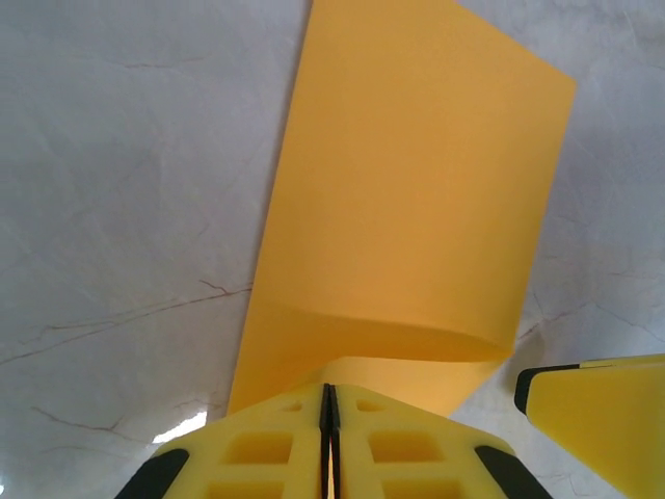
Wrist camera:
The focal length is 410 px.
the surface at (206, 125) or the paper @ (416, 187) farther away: The paper @ (416, 187).
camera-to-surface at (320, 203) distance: 109 mm.
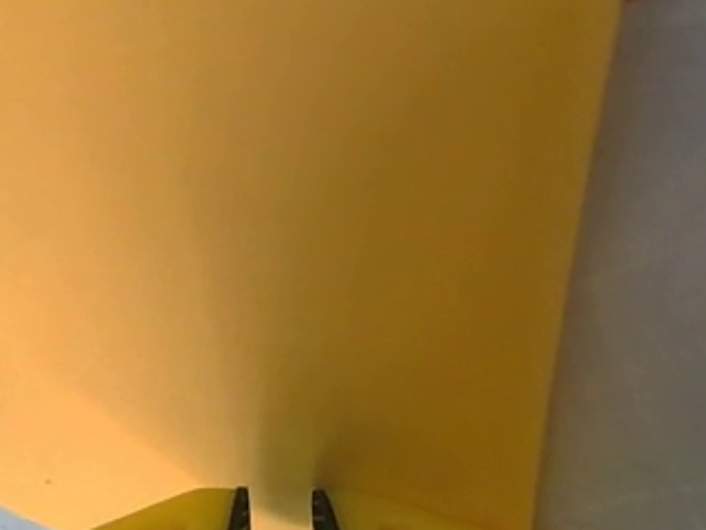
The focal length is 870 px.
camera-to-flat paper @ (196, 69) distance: 69 mm.
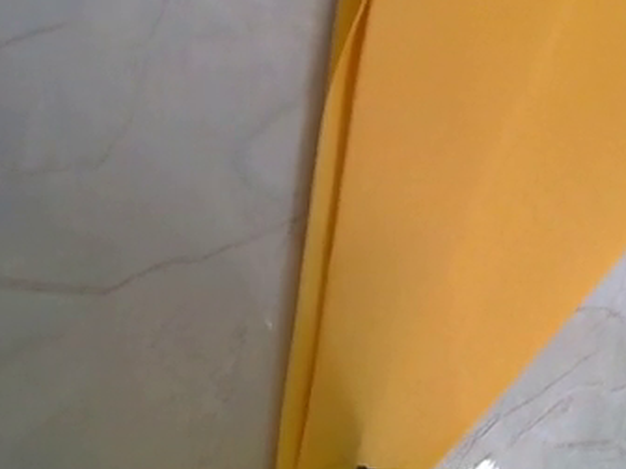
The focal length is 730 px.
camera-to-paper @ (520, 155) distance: 95 mm.
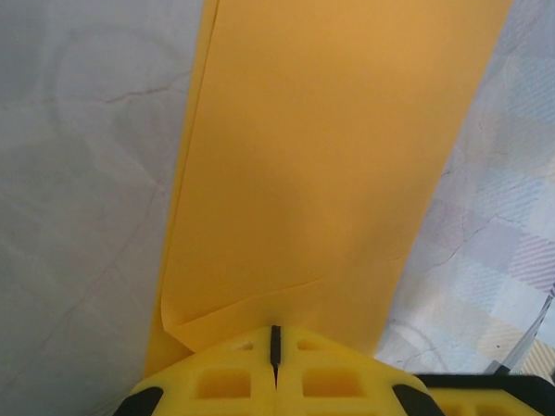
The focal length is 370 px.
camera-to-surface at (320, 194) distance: 86 mm.
